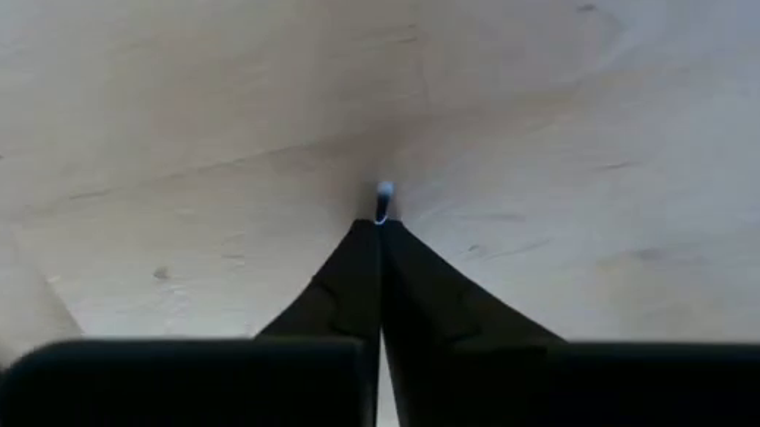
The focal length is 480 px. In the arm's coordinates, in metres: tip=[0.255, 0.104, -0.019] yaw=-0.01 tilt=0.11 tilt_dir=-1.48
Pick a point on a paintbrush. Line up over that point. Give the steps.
Paintbrush: at (384, 205)
Going straight down, the gripper lands at: (382, 241)
Error right in the picture: about 0.000 m
Error up in the picture: about 0.011 m
Picture right, in the arm's axes = (cos(yaw), sin(yaw)) = (cos(-0.01), sin(-0.01)) = (1.000, -0.010)
Picture up, in the arm's axes = (-sin(yaw), cos(yaw)) = (0.010, 1.000)
Move = error right * picture right + error up * picture up = 0.000 * (1.000, -0.010) + 0.011 * (0.010, 1.000) = (0.000, 0.011) m
New position = tip + move = (0.255, 0.104) + (0.000, 0.011) = (0.255, 0.115) m
Distance to move = sqrt(0.000^2 + 0.011^2) = 0.011 m
Lined up already (within 0.02 m)? 0.011 < 0.02, so yes
